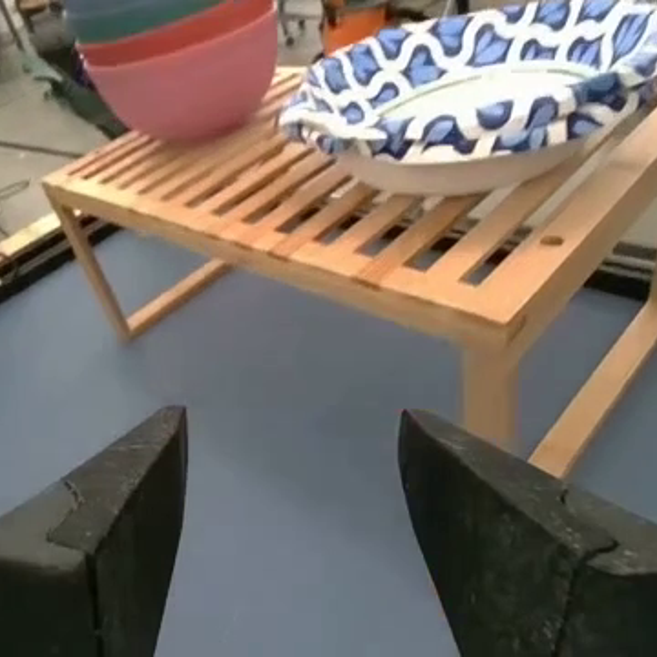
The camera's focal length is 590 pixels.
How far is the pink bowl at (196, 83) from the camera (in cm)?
44.5
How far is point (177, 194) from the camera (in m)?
0.406
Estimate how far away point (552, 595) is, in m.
0.061
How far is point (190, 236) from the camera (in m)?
0.358
